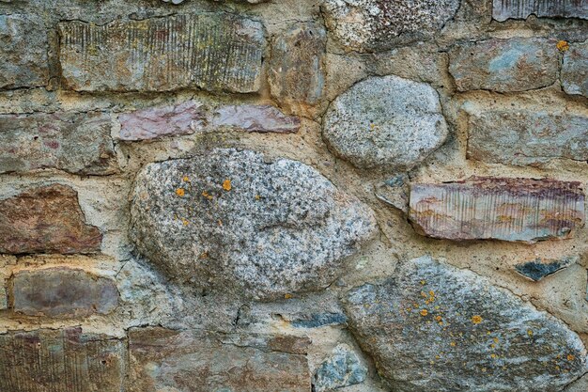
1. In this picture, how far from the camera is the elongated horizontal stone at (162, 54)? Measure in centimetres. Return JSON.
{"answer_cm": 147.2}
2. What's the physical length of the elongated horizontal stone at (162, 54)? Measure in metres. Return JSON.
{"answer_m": 0.290}
